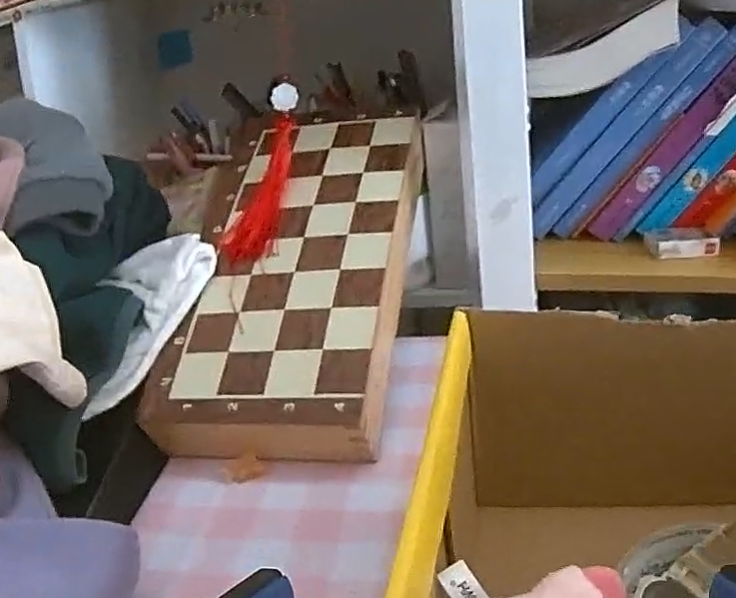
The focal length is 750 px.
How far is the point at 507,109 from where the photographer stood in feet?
1.602

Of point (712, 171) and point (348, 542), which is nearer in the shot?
point (348, 542)

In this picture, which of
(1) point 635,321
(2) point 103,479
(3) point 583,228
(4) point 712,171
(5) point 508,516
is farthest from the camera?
(3) point 583,228

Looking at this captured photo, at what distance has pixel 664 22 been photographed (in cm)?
48.0

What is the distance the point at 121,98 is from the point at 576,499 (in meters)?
0.641

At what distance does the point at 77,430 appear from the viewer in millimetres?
395

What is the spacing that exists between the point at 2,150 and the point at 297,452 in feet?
1.069

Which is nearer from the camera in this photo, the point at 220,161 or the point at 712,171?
the point at 712,171

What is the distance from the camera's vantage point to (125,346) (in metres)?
0.460

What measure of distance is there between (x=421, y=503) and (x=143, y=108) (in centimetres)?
70.9

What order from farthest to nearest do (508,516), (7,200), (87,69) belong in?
(87,69) > (7,200) > (508,516)

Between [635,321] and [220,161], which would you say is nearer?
[635,321]

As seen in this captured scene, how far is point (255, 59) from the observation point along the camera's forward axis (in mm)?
806

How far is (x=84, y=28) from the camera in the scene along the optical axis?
68.7 centimetres

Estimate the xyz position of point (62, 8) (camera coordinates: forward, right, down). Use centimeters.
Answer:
(63.9, -30.2, -28.3)

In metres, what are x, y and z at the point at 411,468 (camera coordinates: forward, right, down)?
(0.424, 0.025, 0.098)

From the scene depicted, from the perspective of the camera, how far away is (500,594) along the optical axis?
328 millimetres

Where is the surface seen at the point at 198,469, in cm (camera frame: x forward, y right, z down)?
(45.0, -10.8, 10.3)

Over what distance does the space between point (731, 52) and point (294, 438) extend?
17.12 inches

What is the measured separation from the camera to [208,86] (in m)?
0.829

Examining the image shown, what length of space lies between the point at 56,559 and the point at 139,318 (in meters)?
0.204

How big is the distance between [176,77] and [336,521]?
24.40 inches

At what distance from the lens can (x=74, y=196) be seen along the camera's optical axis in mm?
491
